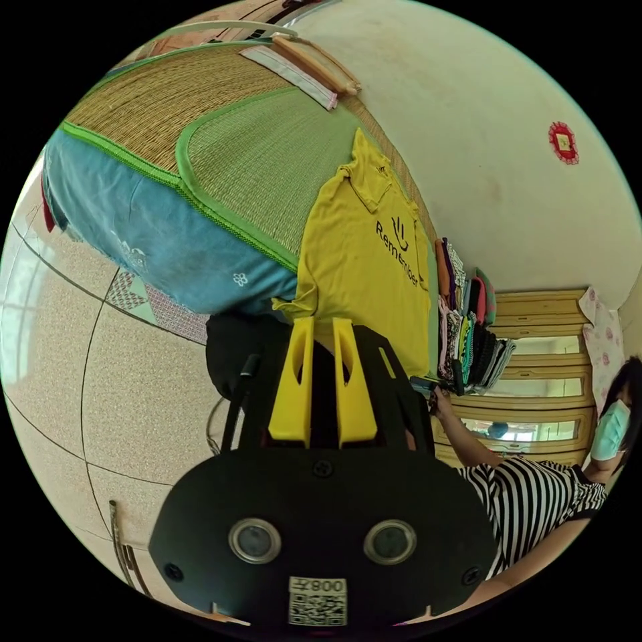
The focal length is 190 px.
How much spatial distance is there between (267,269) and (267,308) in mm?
104

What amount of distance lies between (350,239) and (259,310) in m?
0.241

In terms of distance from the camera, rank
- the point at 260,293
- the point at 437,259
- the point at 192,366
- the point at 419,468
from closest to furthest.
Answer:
the point at 419,468, the point at 260,293, the point at 192,366, the point at 437,259

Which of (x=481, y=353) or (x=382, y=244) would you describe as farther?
(x=481, y=353)

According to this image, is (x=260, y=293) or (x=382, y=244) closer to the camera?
(x=260, y=293)

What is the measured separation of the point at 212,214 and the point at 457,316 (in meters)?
1.375

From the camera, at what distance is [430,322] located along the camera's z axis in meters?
0.892

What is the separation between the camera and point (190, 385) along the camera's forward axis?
64.4cm

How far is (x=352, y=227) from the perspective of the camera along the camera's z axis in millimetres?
394

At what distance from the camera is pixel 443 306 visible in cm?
112.3

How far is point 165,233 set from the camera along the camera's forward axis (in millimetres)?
176

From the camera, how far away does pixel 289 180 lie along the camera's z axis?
0.855 ft

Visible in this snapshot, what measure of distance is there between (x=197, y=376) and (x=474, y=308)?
204.3 centimetres

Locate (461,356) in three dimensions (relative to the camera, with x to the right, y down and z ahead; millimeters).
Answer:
(852, 193, 963)

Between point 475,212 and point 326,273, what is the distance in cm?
150.9

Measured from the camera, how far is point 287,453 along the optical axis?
51 mm

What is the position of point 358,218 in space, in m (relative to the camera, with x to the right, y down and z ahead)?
(0.090, -0.265, 0.418)

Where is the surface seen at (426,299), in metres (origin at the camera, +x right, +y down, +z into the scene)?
(0.500, -0.121, 0.816)

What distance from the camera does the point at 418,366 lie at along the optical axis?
26.58 inches

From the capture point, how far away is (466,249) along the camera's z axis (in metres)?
1.309

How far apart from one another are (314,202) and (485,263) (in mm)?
1937

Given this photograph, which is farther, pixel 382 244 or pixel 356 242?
pixel 382 244

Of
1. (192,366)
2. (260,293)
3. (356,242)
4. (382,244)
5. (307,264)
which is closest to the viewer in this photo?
(307,264)
